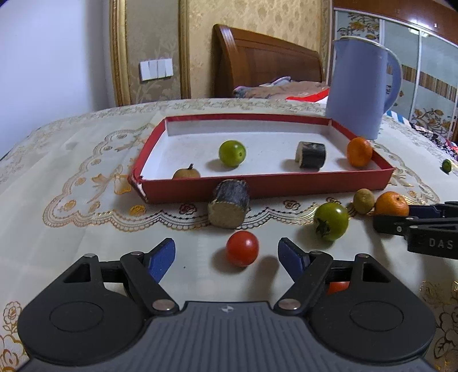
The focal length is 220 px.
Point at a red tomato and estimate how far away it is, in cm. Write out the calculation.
Pixel: (242, 245)
Edges: (225, 248), (258, 248)
Apparent size = 258 - 225 = 33 px
True size ≈ 2.4 cm
Distance from the camera = focal length · true size / apparent size = 220 · 2.4 / 33 = 16.0 cm
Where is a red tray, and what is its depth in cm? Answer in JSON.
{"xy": [180, 141], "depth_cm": 34.0}
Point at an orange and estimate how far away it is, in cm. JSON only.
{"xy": [358, 147], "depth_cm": 27.0}
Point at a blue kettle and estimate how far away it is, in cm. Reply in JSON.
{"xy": [358, 101], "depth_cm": 37.7}
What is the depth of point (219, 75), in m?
1.166
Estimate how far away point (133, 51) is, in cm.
71.6
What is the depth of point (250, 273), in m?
0.153
